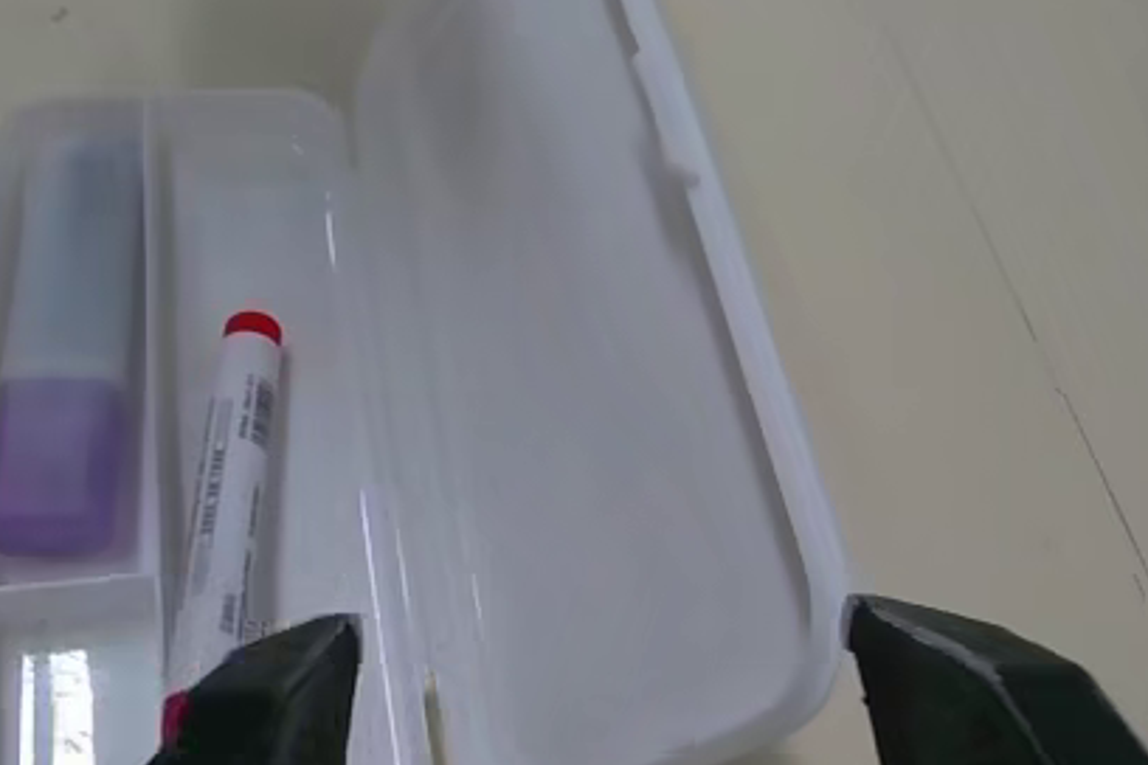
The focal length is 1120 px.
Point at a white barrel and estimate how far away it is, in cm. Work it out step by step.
Position in the image: (243, 403)
Edges: (189, 518), (258, 529)
Size in the image = sqrt((258 - 189)**2 + (529 - 518)**2) = 70 px
True size ~ 1.4 cm
Distance from the camera = focal length * true size / size in the image = 1120 * 1.4 / 70 = 22.4 cm
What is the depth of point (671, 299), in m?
0.182
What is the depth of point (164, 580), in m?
0.225
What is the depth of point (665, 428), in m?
0.181
